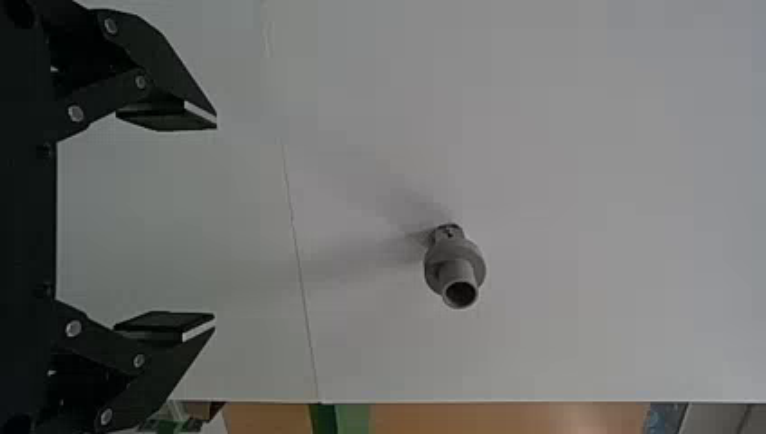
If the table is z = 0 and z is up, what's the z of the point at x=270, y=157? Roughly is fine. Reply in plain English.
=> It's 0 centimeters up.
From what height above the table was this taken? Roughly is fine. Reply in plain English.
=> The camera is at 44 centimeters.
